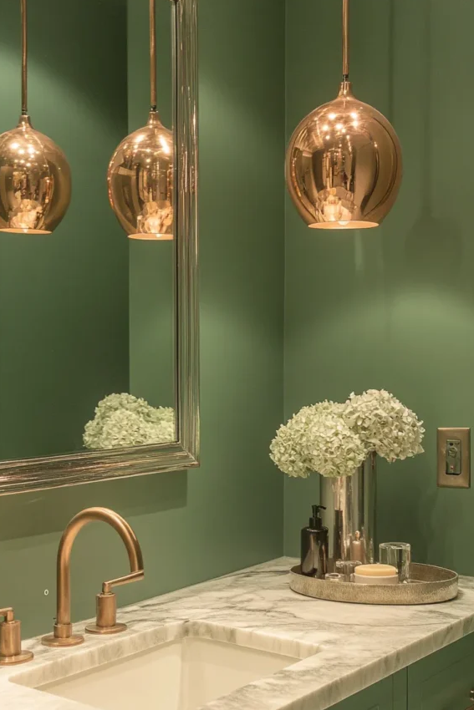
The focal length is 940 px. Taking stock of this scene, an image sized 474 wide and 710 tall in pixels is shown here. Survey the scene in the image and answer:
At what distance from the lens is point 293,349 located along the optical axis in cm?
242

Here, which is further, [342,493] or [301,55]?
[301,55]

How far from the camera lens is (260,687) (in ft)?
4.56

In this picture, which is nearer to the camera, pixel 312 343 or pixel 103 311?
pixel 103 311

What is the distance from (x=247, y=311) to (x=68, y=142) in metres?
0.68

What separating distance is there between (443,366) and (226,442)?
53cm

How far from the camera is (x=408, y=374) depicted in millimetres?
2241

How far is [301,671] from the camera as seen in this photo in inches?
57.6

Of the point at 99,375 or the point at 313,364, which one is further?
the point at 313,364

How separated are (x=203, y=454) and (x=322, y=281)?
0.55 m

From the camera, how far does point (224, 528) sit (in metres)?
2.20

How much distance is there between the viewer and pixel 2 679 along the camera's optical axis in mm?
1446

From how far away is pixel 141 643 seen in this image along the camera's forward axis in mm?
1697

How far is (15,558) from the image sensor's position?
1.67 metres

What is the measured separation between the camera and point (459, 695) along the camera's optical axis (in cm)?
181

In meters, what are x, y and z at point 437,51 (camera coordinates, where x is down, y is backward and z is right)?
(-0.70, -2.21, 0.46)

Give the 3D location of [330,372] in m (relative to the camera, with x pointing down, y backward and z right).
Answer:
(0.04, -2.36, 0.23)

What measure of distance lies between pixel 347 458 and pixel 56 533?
0.62m

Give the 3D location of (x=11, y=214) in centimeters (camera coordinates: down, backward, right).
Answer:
(-24, -163, -39)

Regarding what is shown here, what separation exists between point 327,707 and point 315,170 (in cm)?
96

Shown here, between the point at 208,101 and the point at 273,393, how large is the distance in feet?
2.39
